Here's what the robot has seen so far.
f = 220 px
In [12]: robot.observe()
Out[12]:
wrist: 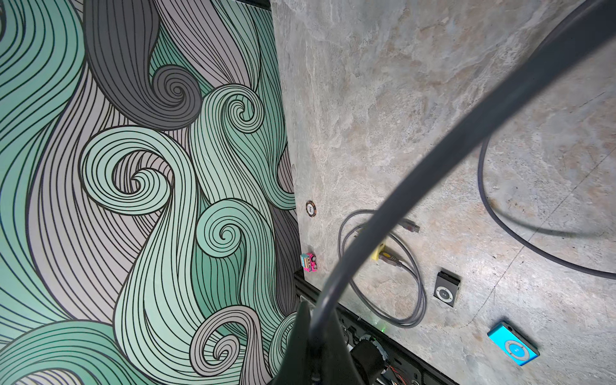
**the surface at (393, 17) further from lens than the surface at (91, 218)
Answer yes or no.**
No.

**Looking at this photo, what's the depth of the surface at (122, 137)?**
Close to 15.9 inches.

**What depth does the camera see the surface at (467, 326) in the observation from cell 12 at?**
12.2 inches from the camera.

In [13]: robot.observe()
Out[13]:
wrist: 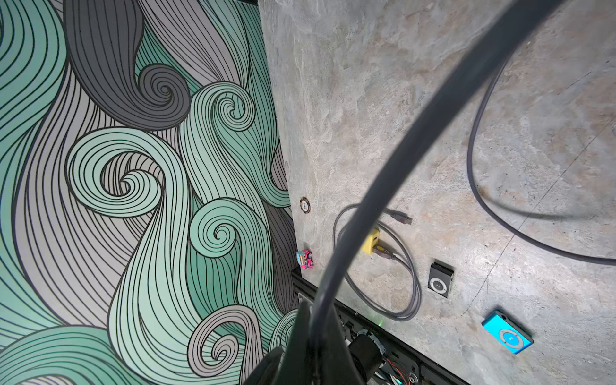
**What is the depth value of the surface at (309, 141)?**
I'd say 18.9 inches.

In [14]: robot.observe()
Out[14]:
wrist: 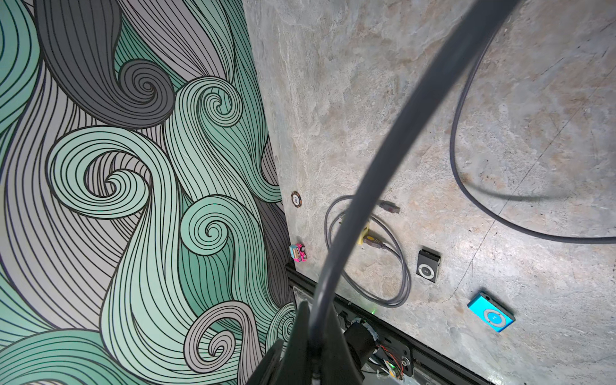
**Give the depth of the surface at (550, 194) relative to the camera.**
It's roughly 8.5 inches from the lens.

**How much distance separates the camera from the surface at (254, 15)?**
Maybe 19.5 inches.

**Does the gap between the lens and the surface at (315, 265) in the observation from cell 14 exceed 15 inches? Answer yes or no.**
Yes.

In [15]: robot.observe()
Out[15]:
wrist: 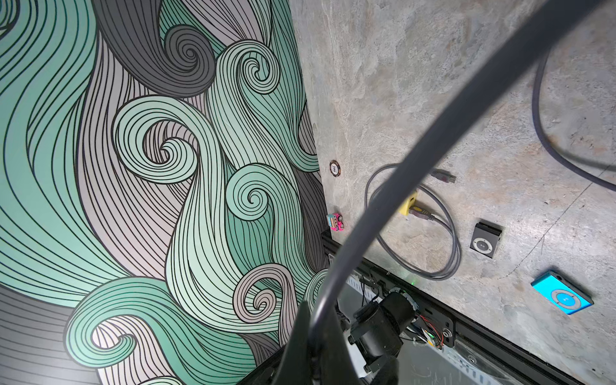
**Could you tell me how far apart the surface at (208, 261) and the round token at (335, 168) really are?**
Looks like 14.5 inches.

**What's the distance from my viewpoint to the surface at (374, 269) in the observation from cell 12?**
Looks like 16.6 inches.

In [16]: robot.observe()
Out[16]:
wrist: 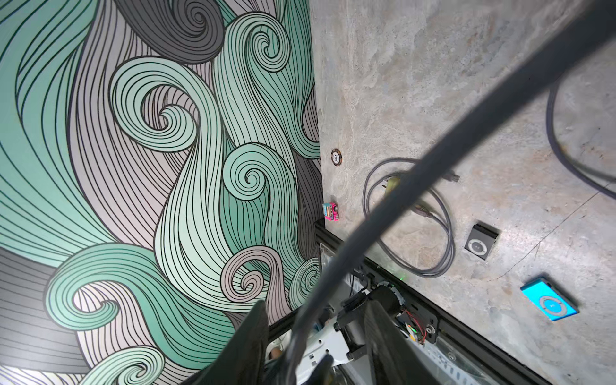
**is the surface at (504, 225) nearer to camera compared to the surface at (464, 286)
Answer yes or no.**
Yes.

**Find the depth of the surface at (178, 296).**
About 20.2 inches from the camera.

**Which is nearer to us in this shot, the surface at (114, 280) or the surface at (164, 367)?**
The surface at (114, 280) is the nearer one.

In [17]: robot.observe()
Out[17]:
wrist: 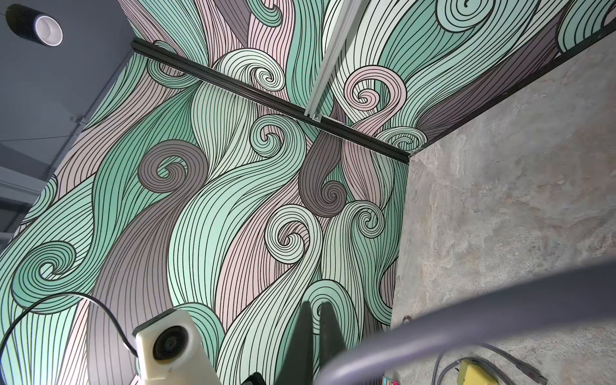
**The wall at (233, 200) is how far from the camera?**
Estimated at 24.0 inches.

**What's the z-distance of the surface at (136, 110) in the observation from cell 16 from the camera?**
It's roughly 15.6 inches from the lens.

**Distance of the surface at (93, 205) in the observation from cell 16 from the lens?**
15.4 inches from the camera.

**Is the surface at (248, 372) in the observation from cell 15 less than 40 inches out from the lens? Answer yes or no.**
Yes.

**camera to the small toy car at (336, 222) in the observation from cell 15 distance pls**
I'd estimate 22.3 inches.

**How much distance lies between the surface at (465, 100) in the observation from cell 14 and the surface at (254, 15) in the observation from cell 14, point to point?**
Best guess: 19.0 inches.

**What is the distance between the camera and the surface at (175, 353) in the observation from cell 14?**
It's 19.4 inches away.

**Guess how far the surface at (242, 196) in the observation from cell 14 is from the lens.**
Roughly 22.9 inches from the viewpoint.

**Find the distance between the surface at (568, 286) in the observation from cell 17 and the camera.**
Roughly 1.3 inches from the viewpoint.

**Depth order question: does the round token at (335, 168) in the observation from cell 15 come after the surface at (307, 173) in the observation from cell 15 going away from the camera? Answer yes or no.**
No.

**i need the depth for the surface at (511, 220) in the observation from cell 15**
Its depth is about 10.7 inches.

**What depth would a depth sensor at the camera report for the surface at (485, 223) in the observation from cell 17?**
That's 16.9 inches.

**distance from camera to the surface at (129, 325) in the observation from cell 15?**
The camera is 17.6 inches from the surface at (129, 325) in the observation from cell 15.

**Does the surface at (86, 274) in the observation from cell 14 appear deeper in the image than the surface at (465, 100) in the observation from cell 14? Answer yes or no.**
Yes.

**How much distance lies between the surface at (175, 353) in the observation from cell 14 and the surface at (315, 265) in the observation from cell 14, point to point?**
Approximately 14.5 inches.

